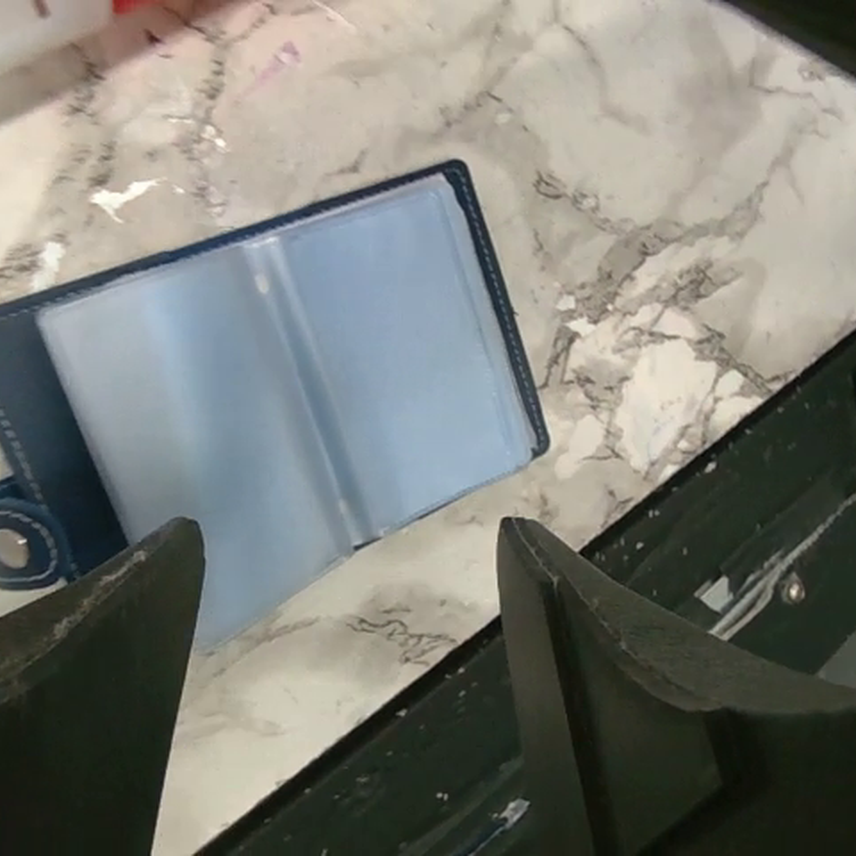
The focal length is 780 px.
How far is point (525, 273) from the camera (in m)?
0.269
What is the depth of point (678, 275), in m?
0.302
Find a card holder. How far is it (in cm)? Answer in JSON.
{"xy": [270, 384], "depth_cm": 21.2}
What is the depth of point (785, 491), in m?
0.338
